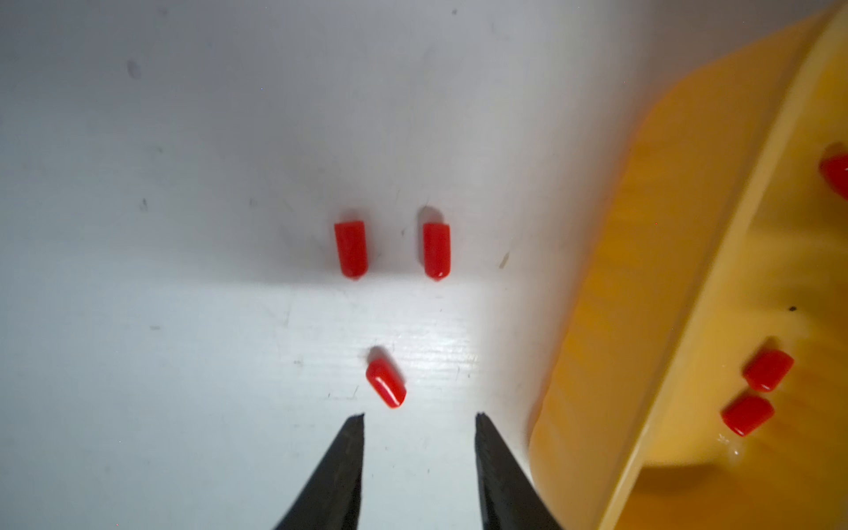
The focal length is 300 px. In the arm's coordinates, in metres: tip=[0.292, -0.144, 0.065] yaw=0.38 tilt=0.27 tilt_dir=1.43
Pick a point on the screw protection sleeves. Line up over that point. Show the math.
Screw protection sleeves: pixel (386, 383)
Spot straight below the gripper: (405, 342)
Gap right in the image ≈ -0.010 m
Gap up in the image ≈ -0.017 m
Image right, in the arm's axes = (cos(yaw), sin(yaw)) = (cos(0.38), sin(0.38)) = (0.929, 0.371)
Image up, in the arm's axes = (-sin(yaw), cos(yaw)) = (-0.371, 0.929)
Move = gap right * image right + gap up * image up = -0.010 * (0.929, 0.371) + (-0.017) * (-0.371, 0.929) = (-0.003, -0.020) m
New position = tip + move = (0.292, -0.144) + (-0.003, -0.020) = (0.289, -0.164) m
Length of the move = sqrt((-0.003)^2 + (-0.020)^2) = 0.02022 m
Already lined up (within 0.02 m)? 0.02022 >= 0.02, so no
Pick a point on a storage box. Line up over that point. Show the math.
Storage box: pixel (642, 274)
Spot straight below the gripper: (405, 342)
Gap right in the image ≈ 0.084 m
Gap up in the image ≈ 0.041 m
Image right, in the arm's axes = (cos(yaw), sin(yaw)) = (cos(0.38), sin(0.38)) = (0.929, 0.371)
Image up, in the arm's axes = (-sin(yaw), cos(yaw)) = (-0.371, 0.929)
Move = gap right * image right + gap up * image up = 0.084 * (0.929, 0.371) + 0.041 * (-0.371, 0.929) = (0.063, 0.069) m
New position = tip + move = (0.292, -0.144) + (0.063, 0.069) = (0.355, -0.075) m
Length of the move = sqrt(0.063^2 + 0.069^2) = 0.093 m
Already lined up (within 0.02 m)? 0.093 >= 0.02, so no
